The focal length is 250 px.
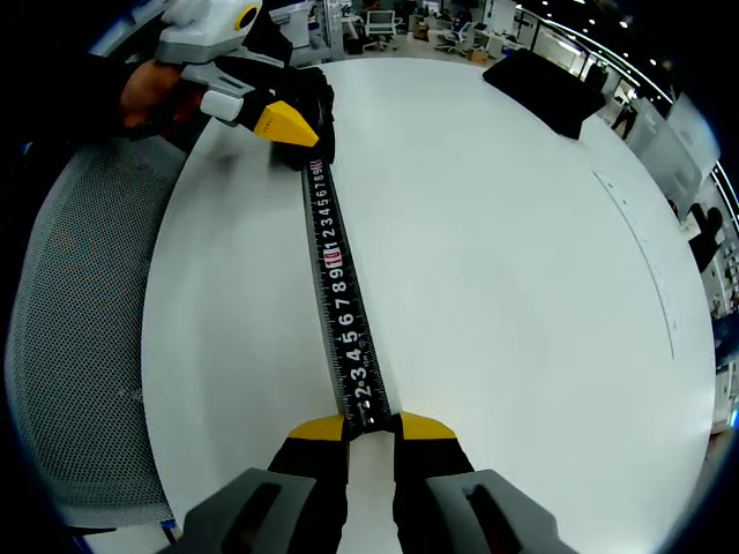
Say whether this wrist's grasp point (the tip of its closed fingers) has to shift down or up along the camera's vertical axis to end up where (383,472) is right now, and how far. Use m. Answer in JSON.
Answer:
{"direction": "down", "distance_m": 0.039}

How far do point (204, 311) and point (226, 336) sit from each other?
3.0 cm

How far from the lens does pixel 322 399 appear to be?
128 mm

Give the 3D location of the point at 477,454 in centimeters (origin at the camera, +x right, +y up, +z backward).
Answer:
(6.3, -9.6, -11.3)

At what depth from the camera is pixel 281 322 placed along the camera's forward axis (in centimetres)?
14.4

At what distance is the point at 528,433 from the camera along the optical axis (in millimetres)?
116

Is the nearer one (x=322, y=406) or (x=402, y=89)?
(x=322, y=406)

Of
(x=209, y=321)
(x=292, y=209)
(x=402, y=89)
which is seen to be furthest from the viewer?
(x=402, y=89)

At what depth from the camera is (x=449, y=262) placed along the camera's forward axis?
0.511ft

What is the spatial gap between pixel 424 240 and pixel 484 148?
0.146 meters

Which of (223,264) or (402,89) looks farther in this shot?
(402,89)

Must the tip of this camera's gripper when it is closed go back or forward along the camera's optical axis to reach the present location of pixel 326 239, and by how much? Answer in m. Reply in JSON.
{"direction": "forward", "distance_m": 0.022}

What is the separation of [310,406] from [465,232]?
155mm

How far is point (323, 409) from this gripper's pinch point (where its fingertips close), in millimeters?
32

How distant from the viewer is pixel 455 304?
5.75 inches

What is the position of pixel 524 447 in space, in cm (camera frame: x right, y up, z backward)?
(9.9, -10.0, -11.2)

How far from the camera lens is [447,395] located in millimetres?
127

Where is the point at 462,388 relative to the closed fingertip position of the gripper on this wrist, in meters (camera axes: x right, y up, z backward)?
(0.048, 0.006, -0.003)

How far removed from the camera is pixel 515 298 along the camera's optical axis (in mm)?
147

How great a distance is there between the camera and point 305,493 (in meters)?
0.047

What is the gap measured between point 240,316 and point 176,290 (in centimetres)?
7.6

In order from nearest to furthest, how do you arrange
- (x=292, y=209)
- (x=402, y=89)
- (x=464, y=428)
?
(x=464, y=428) → (x=292, y=209) → (x=402, y=89)

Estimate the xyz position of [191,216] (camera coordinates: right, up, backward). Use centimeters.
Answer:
(-18.0, 7.6, -18.5)

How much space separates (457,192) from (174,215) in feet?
0.924

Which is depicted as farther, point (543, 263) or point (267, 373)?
point (543, 263)

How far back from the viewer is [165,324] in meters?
0.141

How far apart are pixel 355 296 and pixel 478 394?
0.093 meters
